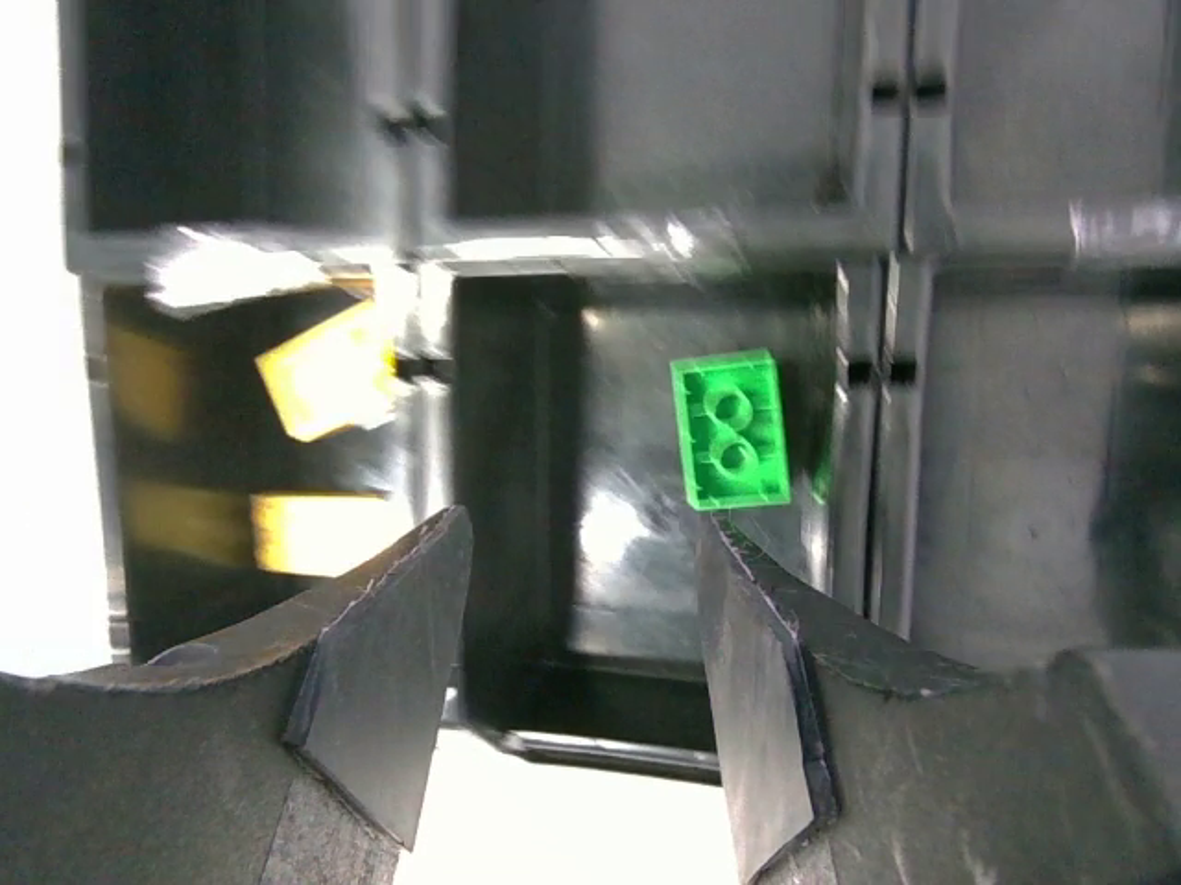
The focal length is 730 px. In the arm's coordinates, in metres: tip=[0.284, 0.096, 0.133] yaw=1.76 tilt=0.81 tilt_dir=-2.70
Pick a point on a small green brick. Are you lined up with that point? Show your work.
Small green brick: at (735, 432)
Going straight down, the gripper lands at: (678, 459)
Gap right in the image ≈ 0.022 m
Gap up in the image ≈ 0.012 m
Image right, in the arm's axes = (cos(yaw), sin(yaw)) = (cos(1.76), sin(1.76)) = (-0.188, 0.982)
Image up, in the arm's axes = (-sin(yaw), cos(yaw)) = (-0.982, -0.188)
Move = gap right * image right + gap up * image up = 0.022 * (-0.188, 0.982) + 0.012 * (-0.982, -0.188) = (-0.016, 0.019) m
Goal = tip + move = (0.284, 0.096) + (-0.016, 0.019) = (0.268, 0.115) m
Length of the move = sqrt((-0.016)^2 + 0.019^2) = 0.025 m
Lined up (within 0.02 m)? 0.025 >= 0.02, so no
